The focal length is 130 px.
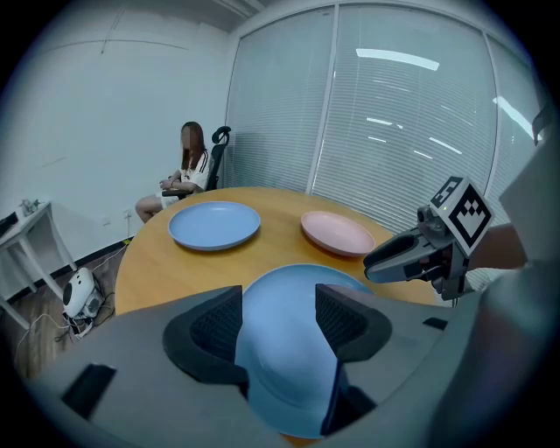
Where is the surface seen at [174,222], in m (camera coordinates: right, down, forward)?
(-0.287, -0.001, 0.305)

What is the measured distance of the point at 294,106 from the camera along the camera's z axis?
80.2 centimetres

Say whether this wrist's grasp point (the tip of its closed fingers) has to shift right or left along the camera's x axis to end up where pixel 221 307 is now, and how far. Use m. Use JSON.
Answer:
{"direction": "left", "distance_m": 0.042}

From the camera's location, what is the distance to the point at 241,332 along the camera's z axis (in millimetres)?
140

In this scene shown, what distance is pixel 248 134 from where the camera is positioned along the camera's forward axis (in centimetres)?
113.7

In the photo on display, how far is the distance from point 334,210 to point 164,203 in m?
1.27

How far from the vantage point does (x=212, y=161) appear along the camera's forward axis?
1.01m

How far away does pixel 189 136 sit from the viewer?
862mm

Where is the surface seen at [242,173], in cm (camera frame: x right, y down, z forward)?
(-40.2, -52.9, 134.2)

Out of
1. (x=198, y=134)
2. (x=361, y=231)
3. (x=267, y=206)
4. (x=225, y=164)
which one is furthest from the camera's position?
(x=225, y=164)

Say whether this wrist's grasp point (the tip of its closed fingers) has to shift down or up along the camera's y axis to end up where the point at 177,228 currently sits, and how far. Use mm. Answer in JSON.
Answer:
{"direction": "up", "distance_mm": 38}

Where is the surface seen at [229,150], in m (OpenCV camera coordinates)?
(-0.580, -0.838, 1.355)

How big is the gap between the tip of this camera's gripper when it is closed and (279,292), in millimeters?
116

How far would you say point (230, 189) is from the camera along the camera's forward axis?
71.8cm

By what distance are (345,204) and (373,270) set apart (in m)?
0.77

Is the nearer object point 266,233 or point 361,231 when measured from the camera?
point 266,233

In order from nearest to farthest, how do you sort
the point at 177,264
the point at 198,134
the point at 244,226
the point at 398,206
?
1. the point at 177,264
2. the point at 244,226
3. the point at 398,206
4. the point at 198,134

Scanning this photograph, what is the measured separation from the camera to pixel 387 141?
22.39 inches

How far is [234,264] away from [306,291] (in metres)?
0.15

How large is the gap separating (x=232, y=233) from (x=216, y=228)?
0.168ft

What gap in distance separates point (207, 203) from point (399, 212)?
3.241 feet

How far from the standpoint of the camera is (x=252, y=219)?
39.2 cm

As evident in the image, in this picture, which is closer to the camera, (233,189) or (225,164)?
(233,189)

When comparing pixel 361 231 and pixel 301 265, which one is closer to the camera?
pixel 301 265

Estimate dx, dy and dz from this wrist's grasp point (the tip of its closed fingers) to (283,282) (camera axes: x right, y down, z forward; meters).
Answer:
(-0.003, 0.050, 0.110)

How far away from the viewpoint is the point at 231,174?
4.783 feet

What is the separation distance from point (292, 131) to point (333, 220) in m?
0.79
